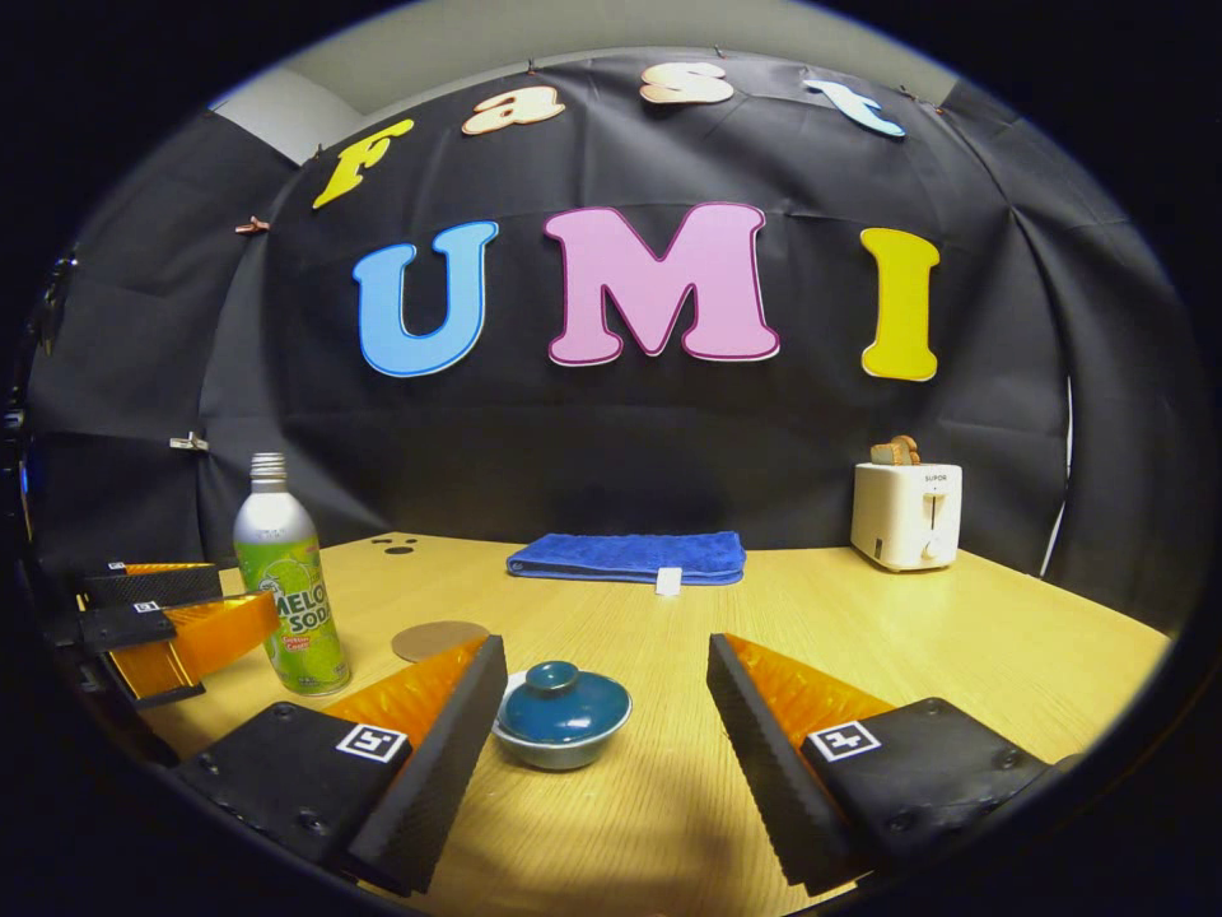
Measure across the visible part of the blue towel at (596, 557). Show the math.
Physical size ≈ 36.4 cm
Endpoints: (508, 557), (744, 557)
Size in pixels = 744 - 508 = 236 px
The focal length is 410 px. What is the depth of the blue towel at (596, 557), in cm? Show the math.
Depth = focal length · physical size / size in pixels = 410 · 36.4 / 236 = 63.2 cm
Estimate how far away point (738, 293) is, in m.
0.600
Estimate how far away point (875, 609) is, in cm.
37.2
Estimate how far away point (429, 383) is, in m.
0.764
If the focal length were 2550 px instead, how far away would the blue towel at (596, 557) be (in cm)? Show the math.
Depth = focal length · physical size / size in pixels = 2550 · 36.4 / 236 = 393.3 cm
